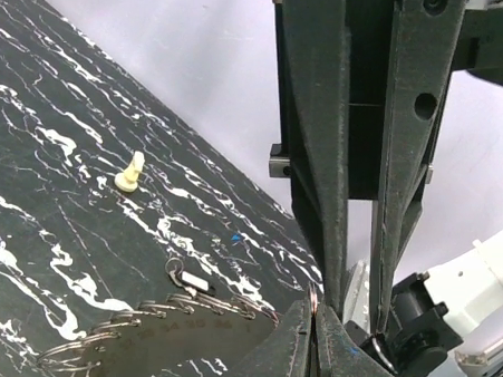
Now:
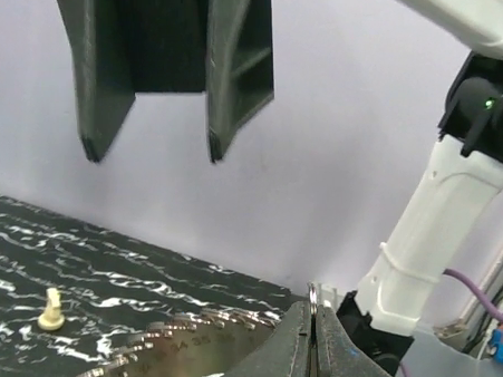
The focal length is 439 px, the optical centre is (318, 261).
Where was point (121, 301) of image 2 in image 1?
[189, 196]
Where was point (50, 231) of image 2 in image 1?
[146, 110]
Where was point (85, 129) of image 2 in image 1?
moved
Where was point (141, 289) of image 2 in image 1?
[209, 194]
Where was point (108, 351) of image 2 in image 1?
[166, 232]
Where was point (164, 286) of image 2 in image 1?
[230, 201]
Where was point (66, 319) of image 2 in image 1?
[138, 188]
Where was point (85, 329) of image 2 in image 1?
[152, 204]
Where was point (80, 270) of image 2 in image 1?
[162, 154]
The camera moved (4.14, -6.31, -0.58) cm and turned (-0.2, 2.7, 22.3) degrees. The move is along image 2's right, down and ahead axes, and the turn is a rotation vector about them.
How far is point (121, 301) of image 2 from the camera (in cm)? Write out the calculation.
Match in image 1: (189, 196)
Lens distortion: small
With the camera's turn undone = (189, 196) rotated by (0.2, -2.7, -22.3) degrees = (151, 252)
Parallax in y = 252 - 301 = -49 px
Pixels from centre = 252 - 261 = -9 px
Depth = (focal length × move down - pixels from centre × move ahead) / parallax = (439 × (-6.31) - (-9) × (-0.58)) / (-49) = (-2770.09 - 5.22) / (-49) = -2775.31 / (-49) = 56.6 cm
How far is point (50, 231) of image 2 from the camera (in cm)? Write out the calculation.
Match in image 1: (146, 110)
Lens distortion: small
With the camera's turn undone = (146, 110) rotated by (0.2, -2.7, -22.3) degrees = (76, 187)
Parallax in y = 187 - 231 = -44 px
Pixels from centre = 187 - 261 = -74 px
Depth = (focal length × move down - pixels from centre × move ahead) / parallax = (439 × (-6.31) - (-74) × (-0.58)) / (-44) = (-2770.09 - 42.92) / (-44) = -2813.01 / (-44) = 63.9 cm
